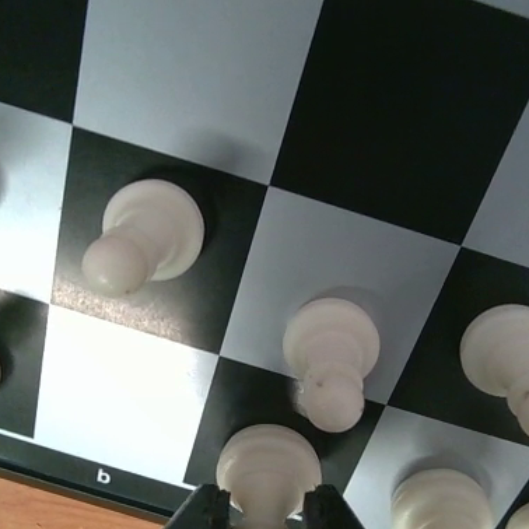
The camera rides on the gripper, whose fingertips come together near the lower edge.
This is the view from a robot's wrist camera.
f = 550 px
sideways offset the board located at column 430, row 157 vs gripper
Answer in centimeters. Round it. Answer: right 2 cm
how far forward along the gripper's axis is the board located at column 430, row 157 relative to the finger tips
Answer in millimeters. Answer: about 13 mm
